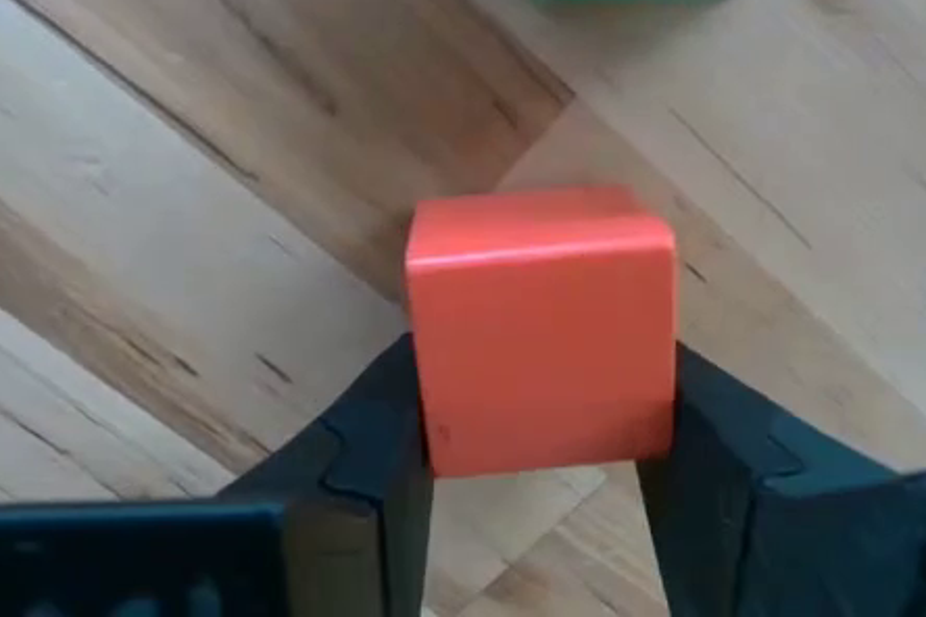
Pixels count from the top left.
The Euclidean distance from the gripper fingertips to the red cube near (543,326) is 3cm.
